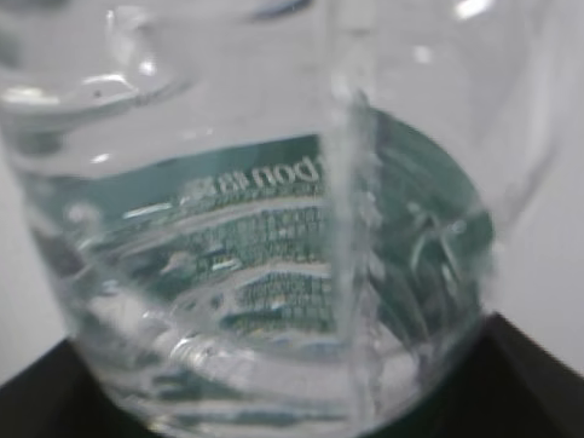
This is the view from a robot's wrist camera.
Query: From this vantage point, how far off is the surface at (568,236)? I need it in centimeters. Use a full sentence.
Result: The surface at (568,236) lies at roughly 31.2 cm from the camera.
Query: Say the depth of the surface at (133,139). I need it in centimeters. Use a full sentence.
Result: The surface at (133,139) appears at a camera distance of 23.3 cm.
Query: depth from camera for the surface at (1,176)
I need it in centimeters. Use a full sentence.
Result: The distance from the camera to the surface at (1,176) is 21.0 cm.
Query: Find the depth of the surface at (16,332). I need it in centimeters. Use a full sentence.
Result: The surface at (16,332) appears at a camera distance of 22.0 cm.
Query: Tell me how far into the scene the surface at (550,265) sits, measured from the camera. I need it in centimeters. Use a full sentence.
Result: From the viewpoint of this photo, the surface at (550,265) is 31.6 cm away.
Query: Report the point-to-point distance between the surface at (133,139) and the surface at (568,236). I need it in centimeters. Use a full sentence.
Result: A straight line from the surface at (133,139) to the surface at (568,236) would be 22.5 cm long.
